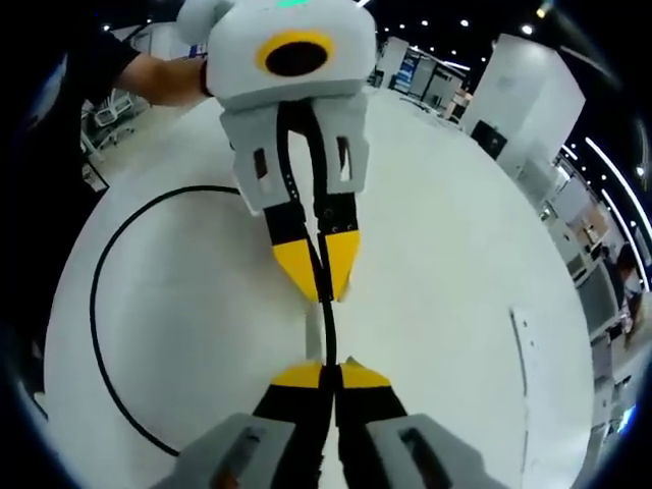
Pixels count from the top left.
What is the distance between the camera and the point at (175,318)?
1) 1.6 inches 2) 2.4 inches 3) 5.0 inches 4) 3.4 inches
3
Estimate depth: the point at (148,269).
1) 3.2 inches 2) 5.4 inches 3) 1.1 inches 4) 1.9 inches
2
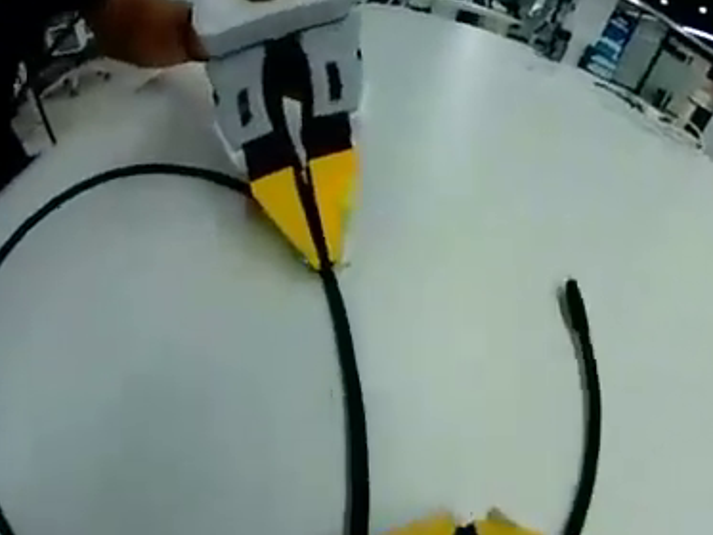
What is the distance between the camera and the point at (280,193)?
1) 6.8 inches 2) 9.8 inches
1
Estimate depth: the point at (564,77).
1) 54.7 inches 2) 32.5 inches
2
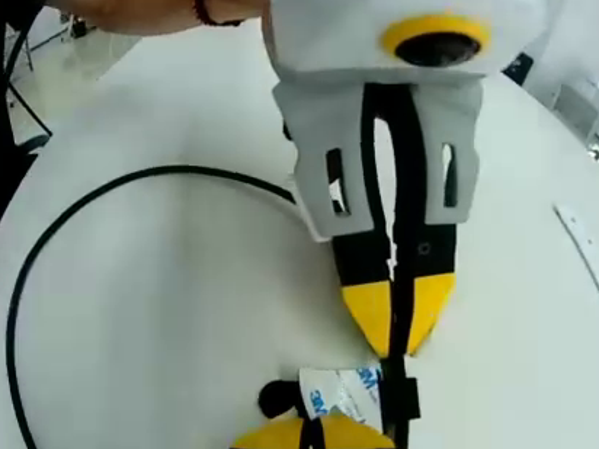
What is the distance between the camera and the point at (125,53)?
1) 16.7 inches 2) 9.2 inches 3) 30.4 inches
1
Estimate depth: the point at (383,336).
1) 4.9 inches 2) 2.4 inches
1
